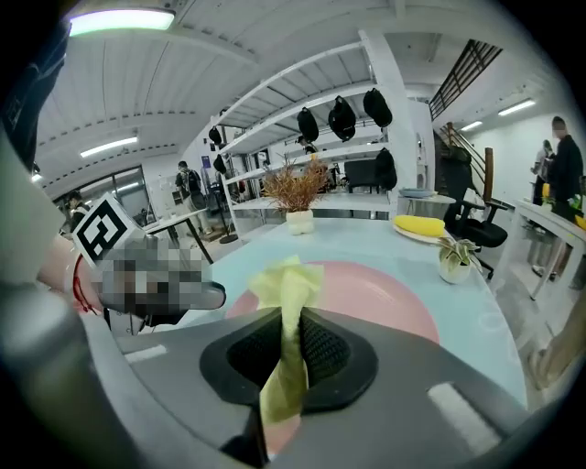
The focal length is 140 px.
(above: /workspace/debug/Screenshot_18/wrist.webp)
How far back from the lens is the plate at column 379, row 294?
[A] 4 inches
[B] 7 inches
B
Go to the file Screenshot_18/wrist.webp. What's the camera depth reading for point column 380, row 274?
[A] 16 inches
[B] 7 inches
B
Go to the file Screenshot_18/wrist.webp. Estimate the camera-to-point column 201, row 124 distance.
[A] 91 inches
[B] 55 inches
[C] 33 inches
A
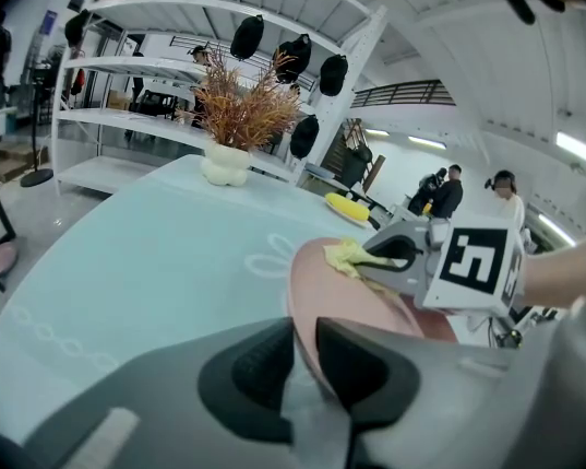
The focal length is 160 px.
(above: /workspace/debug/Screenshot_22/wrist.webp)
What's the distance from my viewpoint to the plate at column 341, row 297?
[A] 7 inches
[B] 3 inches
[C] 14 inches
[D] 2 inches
A
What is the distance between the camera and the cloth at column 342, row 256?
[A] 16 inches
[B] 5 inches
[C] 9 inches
C
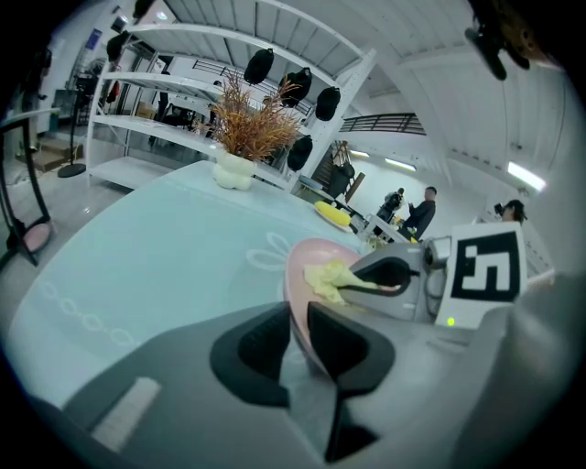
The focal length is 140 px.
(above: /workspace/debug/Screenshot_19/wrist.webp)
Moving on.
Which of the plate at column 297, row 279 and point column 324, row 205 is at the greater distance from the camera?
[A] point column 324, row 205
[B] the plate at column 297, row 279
A
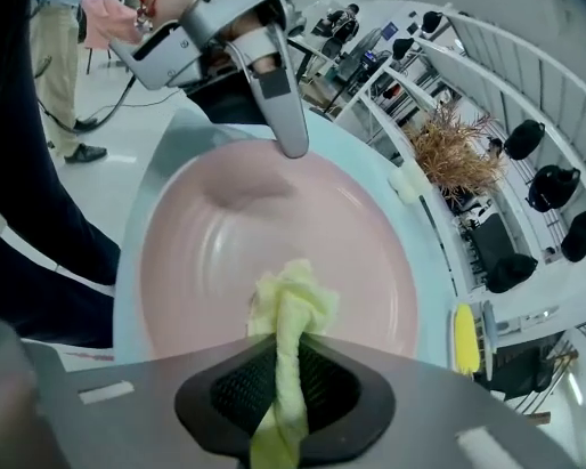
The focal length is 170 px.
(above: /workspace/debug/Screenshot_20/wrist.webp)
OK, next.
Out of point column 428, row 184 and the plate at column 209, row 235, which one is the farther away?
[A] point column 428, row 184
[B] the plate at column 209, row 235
A
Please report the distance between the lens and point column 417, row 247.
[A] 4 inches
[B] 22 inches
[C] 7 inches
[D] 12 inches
D
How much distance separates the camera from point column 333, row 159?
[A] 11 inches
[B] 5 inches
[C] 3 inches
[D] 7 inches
A
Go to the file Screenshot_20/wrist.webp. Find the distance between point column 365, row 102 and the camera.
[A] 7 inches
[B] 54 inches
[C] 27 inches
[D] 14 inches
B
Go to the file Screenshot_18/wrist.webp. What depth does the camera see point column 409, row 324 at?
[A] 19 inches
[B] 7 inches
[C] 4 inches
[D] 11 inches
C
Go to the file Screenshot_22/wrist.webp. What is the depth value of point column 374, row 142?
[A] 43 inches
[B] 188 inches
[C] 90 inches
B
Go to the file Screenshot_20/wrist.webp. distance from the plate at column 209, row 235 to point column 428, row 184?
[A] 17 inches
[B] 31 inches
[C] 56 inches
A
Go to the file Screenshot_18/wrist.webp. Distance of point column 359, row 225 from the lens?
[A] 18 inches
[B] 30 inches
A
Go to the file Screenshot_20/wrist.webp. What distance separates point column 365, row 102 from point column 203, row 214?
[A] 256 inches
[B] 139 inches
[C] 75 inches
C
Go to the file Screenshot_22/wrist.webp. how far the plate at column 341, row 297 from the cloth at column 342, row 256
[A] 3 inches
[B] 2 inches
A
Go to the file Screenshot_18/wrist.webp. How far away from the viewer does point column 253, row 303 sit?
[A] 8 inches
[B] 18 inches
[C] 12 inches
A
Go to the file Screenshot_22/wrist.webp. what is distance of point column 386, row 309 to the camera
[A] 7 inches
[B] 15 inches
A
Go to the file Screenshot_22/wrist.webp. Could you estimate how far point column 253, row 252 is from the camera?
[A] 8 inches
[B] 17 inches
A
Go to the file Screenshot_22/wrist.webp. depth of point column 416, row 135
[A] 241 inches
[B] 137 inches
B
